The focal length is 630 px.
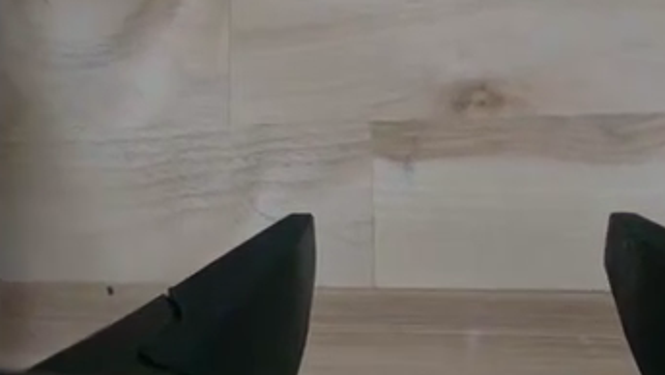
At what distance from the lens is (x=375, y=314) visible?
183mm

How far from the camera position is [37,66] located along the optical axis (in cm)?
21.2

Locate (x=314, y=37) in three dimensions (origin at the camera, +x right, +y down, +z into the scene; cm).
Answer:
(-0.5, -4.5, 18.6)

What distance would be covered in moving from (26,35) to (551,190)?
17.4 centimetres

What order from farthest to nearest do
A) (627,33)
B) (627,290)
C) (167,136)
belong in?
(167,136)
(627,33)
(627,290)

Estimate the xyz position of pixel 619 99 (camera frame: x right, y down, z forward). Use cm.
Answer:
(7.9, -2.4, 16.3)

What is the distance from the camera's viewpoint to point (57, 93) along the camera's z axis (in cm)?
21.0

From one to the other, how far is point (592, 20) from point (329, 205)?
9.2 cm

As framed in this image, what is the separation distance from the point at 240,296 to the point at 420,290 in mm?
110

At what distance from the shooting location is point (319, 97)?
7.33 inches

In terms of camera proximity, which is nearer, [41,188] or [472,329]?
[472,329]

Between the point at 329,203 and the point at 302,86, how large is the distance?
3.6cm

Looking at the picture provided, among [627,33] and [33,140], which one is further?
[33,140]

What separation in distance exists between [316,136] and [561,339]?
9.0 centimetres

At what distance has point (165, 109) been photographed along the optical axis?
0.200m

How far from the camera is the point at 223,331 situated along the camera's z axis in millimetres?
70

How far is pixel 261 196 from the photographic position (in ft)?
0.629

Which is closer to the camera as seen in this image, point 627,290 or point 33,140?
point 627,290

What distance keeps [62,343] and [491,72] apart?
0.157 meters

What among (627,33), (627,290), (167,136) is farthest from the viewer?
(167,136)

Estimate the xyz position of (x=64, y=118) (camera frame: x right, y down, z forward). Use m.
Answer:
(-0.085, -0.022, 0.210)

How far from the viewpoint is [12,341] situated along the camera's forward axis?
0.709 feet

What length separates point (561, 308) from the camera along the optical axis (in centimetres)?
16.9
